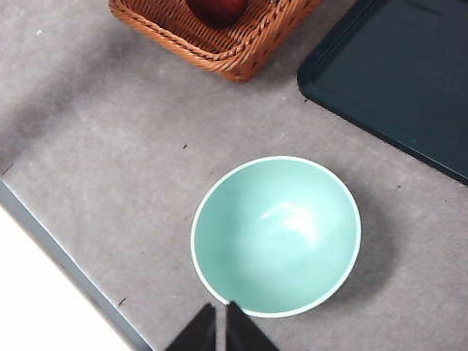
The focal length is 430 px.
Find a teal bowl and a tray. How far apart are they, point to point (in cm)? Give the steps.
Teal bowl: at (277, 235), depth ≈ 35.9 cm
Tray: at (428, 73), depth ≈ 37.3 cm
Offset across the image ≈ 18.9 cm
Depth offset = 37.3 − 35.9 = 1.4 cm
Distance = √(offset across the image² + depth offset²) = √(18.9² + 1.4²) = 19.0 cm
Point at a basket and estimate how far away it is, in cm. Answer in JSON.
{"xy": [192, 31], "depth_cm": 47.5}
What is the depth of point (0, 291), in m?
0.427
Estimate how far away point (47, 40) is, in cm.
56.1
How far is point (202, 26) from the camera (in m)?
0.473
